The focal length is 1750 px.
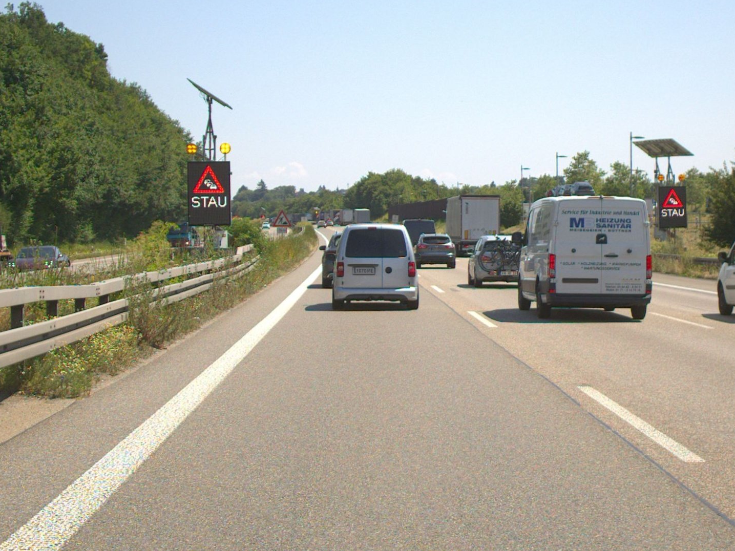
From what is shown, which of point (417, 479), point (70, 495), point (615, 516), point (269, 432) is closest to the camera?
point (615, 516)

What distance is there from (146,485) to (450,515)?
7.09ft

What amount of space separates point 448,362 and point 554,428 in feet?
22.6

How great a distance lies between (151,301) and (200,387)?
5.84m

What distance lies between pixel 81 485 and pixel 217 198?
45.9 m

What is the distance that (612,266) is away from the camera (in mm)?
30831

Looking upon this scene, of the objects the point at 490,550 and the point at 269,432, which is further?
the point at 269,432

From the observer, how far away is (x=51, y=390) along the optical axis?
16626 millimetres

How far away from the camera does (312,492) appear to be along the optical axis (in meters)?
10.5

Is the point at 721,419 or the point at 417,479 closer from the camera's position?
the point at 417,479

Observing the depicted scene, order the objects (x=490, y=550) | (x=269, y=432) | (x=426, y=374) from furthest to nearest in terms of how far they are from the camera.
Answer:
1. (x=426, y=374)
2. (x=269, y=432)
3. (x=490, y=550)

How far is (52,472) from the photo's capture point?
11346 millimetres

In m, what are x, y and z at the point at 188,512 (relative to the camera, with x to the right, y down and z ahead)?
(-1.00, 1.31, 9.81)

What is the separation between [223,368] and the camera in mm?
19573

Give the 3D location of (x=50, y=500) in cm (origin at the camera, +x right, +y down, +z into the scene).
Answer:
(-182, 128, 1012)

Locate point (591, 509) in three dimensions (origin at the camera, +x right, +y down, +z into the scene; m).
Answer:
(1.25, 1.30, 9.81)

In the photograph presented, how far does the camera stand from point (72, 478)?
11021mm

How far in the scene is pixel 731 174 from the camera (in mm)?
79623

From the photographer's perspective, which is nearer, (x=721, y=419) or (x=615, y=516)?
(x=615, y=516)

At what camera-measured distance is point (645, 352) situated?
23084mm

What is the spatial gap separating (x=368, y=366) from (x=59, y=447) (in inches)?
315

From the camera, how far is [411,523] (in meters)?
9.37

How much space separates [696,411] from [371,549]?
24.1ft
